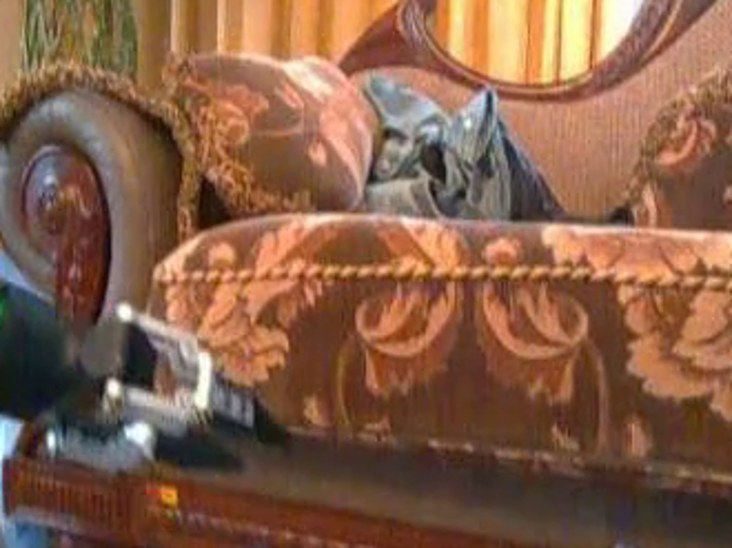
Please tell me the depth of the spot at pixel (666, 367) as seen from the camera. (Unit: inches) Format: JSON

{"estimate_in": 31.1}

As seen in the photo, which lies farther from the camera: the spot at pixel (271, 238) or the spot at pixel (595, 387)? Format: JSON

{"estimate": "spot at pixel (271, 238)"}

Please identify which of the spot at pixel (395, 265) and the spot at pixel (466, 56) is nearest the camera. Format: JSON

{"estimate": "spot at pixel (395, 265)"}

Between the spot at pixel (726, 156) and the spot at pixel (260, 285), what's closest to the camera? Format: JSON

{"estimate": "spot at pixel (260, 285)"}

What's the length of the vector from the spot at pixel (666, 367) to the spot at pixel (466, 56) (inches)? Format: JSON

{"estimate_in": 67.4}

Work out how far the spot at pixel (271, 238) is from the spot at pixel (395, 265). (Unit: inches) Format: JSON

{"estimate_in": 7.2}

